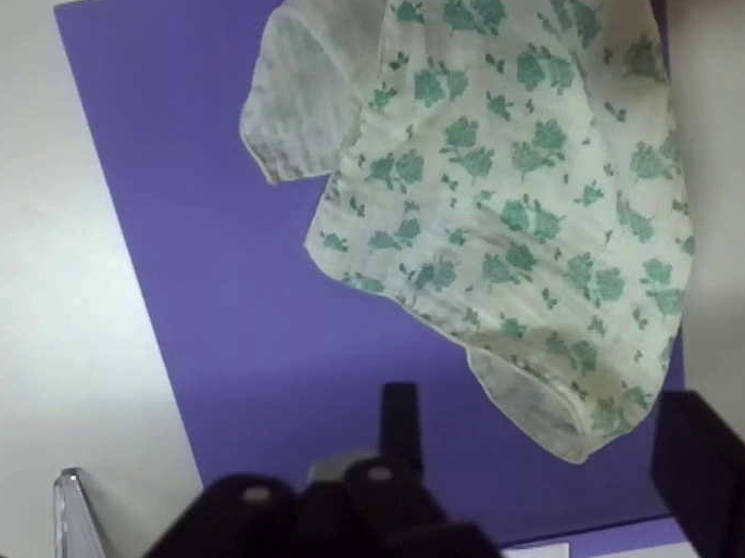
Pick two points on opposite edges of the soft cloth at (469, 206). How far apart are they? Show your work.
True span ≈ 16.0 cm
Edges: (317, 206), (689, 206)
Apparent span = 689 - 317 = 372 px
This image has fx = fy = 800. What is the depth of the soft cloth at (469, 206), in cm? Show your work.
Distance = focal length · true span / apparent span = 800 · 16.0 / 372 = 34.4 cm
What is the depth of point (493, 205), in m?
0.341
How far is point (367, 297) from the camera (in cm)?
38.9
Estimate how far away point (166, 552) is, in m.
0.103
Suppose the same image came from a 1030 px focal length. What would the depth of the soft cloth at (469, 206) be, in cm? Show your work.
Distance = focal length · true span / apparent span = 1030 · 16.0 / 372 = 44.3 cm
